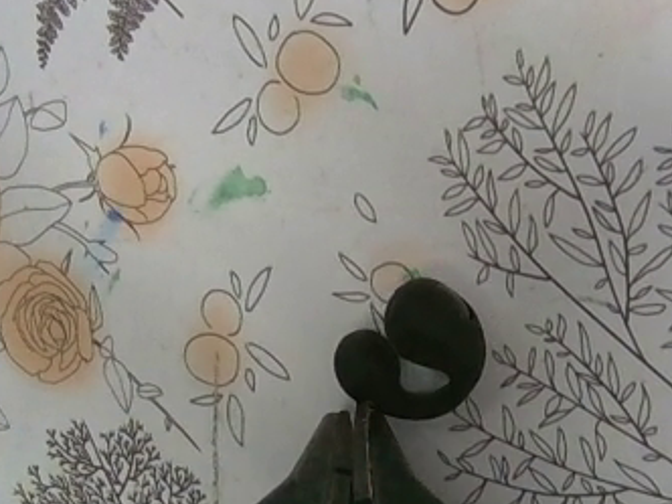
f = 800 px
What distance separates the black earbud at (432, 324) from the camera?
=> Its depth is about 5.5 inches.
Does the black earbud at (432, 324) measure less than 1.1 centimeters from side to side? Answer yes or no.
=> no
